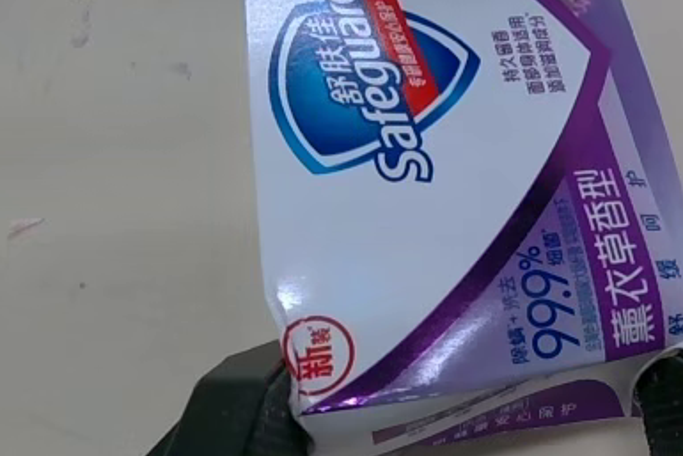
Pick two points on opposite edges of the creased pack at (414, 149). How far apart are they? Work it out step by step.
Real span ≈ 5.8 cm
Opposite edges: (256, 176), (659, 109)
Span in pixels = √((659 − 256)² + (176 − 109)²) = 409 px
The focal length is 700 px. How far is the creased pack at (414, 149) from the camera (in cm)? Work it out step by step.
Distance = focal length × real span ÷ span in pixels = 700 × 5.8 ÷ 409 = 9.9 cm
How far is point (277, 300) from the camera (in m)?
0.087
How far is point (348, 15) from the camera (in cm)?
10.9
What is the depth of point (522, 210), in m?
0.093
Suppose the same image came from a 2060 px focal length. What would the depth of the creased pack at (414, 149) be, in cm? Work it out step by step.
Distance = focal length × real span ÷ span in pixels = 2060 × 5.8 ÷ 409 = 29.2 cm
